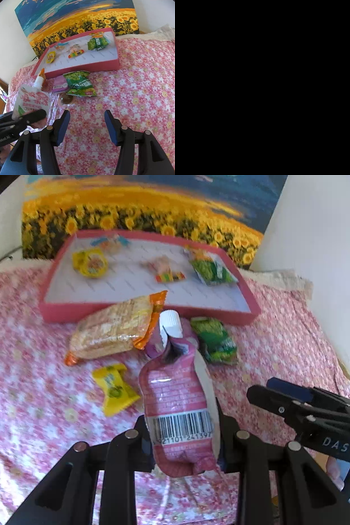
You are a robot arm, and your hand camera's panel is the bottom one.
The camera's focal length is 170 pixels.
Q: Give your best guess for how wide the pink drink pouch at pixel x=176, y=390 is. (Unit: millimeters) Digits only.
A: 34
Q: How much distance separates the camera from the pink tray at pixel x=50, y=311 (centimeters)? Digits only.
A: 12.9
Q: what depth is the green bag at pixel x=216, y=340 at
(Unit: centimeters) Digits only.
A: 17.4
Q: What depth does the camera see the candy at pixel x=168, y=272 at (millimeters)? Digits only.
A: 219
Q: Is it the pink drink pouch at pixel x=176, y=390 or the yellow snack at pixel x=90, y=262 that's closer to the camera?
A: pink drink pouch
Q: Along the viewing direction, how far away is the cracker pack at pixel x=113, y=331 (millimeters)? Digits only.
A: 106
